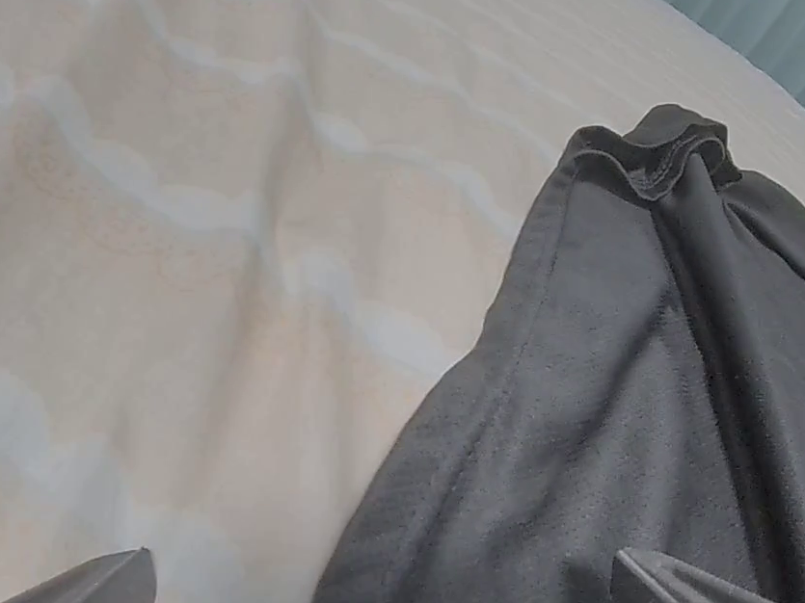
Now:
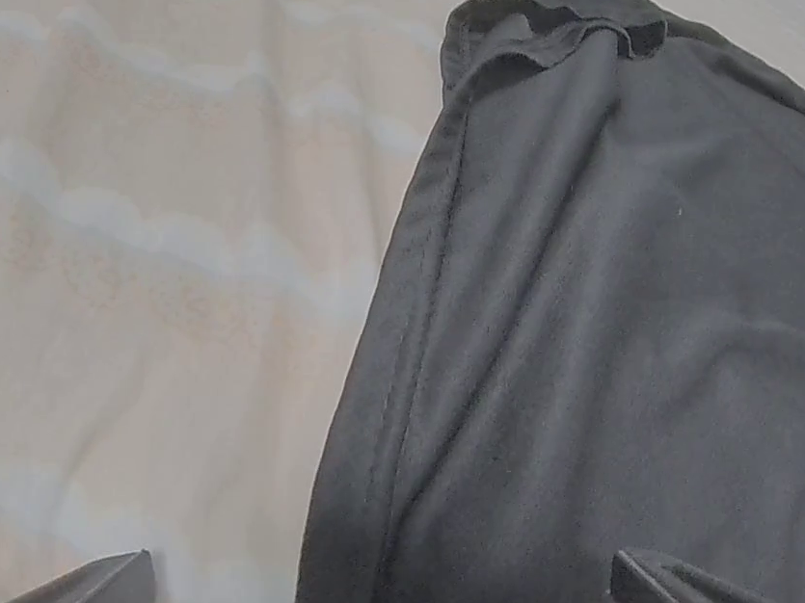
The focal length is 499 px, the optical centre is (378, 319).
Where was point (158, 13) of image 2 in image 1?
[154, 99]
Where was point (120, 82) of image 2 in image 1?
[76, 200]
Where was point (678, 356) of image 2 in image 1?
out of view
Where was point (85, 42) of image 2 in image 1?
[49, 129]
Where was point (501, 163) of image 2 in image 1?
[547, 412]
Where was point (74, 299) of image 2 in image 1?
out of view
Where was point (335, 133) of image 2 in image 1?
[338, 338]
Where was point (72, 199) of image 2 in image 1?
out of view
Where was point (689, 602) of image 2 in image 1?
on the gripper
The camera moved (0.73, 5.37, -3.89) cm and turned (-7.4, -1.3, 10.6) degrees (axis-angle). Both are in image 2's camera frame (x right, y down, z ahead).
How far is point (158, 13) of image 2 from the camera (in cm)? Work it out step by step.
Same point in image 1: (154, 99)
Lens distortion: too large to triangulate
Depth by eye ≈ 18.8 cm
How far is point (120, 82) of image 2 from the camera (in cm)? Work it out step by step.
Same point in image 1: (76, 200)
Lens distortion: too large to triangulate
Depth by eye ≈ 16.0 cm
